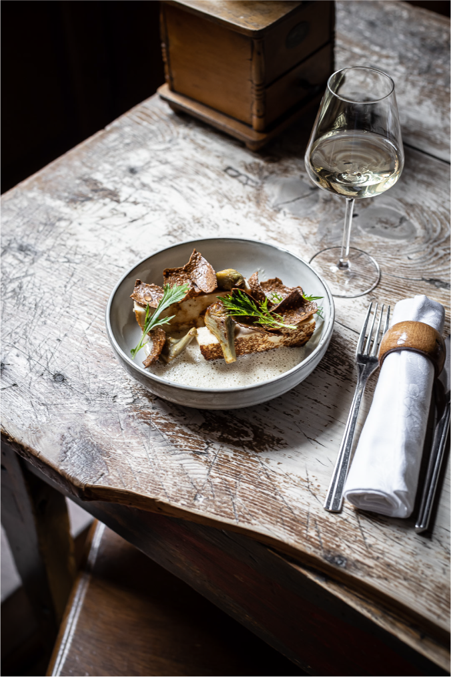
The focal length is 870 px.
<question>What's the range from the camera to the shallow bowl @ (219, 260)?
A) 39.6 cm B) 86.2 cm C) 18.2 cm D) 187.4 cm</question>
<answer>B) 86.2 cm</answer>
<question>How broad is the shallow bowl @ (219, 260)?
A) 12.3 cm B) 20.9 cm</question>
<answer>B) 20.9 cm</answer>
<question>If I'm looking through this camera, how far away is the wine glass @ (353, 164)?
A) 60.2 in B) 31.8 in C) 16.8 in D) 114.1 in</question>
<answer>B) 31.8 in</answer>
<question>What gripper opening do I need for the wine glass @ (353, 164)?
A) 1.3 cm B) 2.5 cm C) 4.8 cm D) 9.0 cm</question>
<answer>D) 9.0 cm</answer>
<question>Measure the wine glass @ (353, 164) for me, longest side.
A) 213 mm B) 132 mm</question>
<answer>A) 213 mm</answer>
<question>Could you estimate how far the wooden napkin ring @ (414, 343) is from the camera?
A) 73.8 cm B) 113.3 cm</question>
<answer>A) 73.8 cm</answer>
